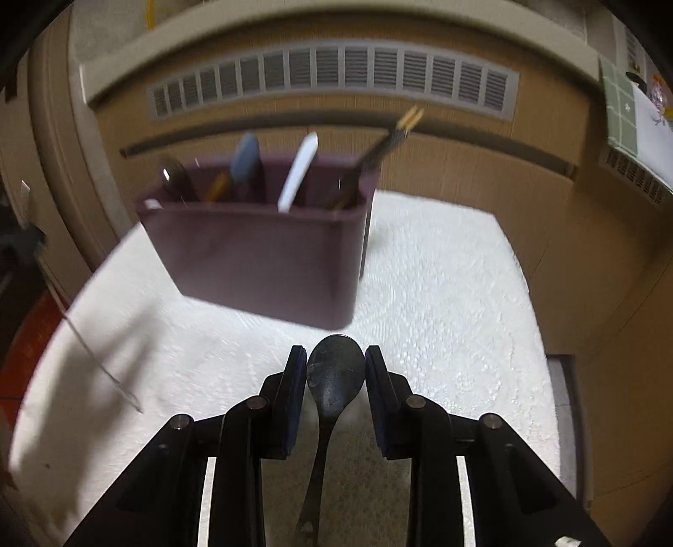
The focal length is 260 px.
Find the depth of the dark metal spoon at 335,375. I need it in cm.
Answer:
10.2 cm
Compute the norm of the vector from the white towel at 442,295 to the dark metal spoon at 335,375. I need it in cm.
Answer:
16.0 cm
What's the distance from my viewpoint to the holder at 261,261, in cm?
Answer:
16.1 cm
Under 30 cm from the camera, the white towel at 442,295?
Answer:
yes
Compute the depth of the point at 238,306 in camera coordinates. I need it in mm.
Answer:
209 mm
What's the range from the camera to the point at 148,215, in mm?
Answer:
154 mm
